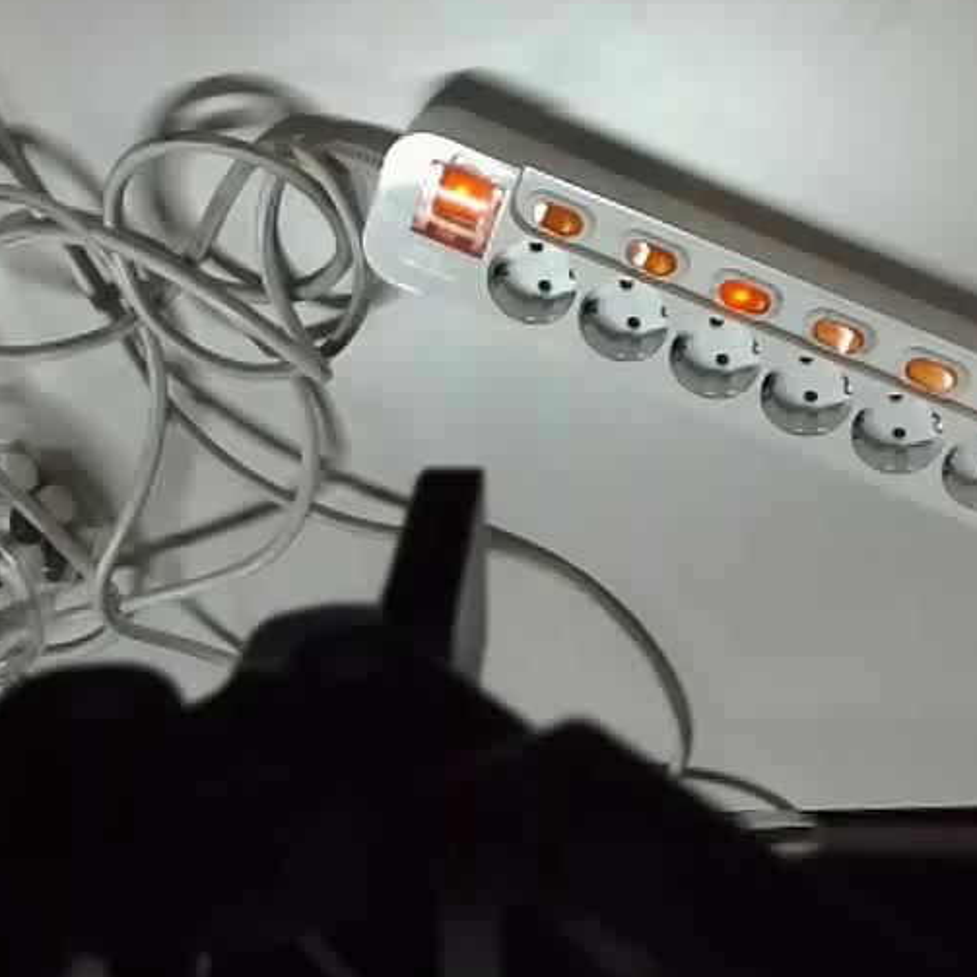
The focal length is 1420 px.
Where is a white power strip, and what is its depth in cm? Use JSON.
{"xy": [717, 300], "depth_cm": 59.5}
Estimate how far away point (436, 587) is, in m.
0.13
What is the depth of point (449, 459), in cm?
69.9
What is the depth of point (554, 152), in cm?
60.0
